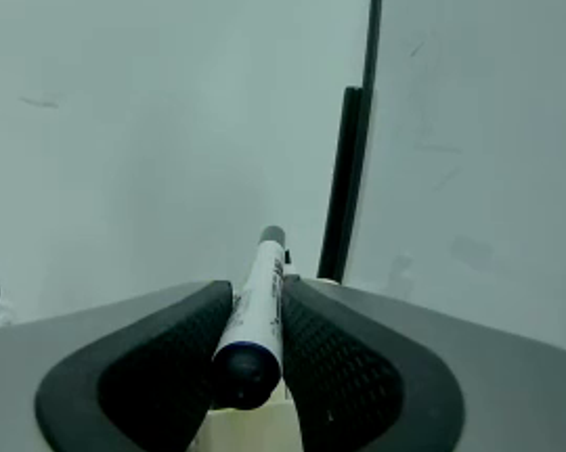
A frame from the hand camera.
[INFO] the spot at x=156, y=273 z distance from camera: 722 millimeters
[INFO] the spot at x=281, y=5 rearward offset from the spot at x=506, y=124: 427 millimeters
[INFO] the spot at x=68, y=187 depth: 637 millimeters
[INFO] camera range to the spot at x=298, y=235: 696 millimeters
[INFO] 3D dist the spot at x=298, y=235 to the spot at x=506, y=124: 616 millimeters
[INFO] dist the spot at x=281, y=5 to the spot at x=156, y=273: 649 millimeters
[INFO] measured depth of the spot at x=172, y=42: 527 millimeters
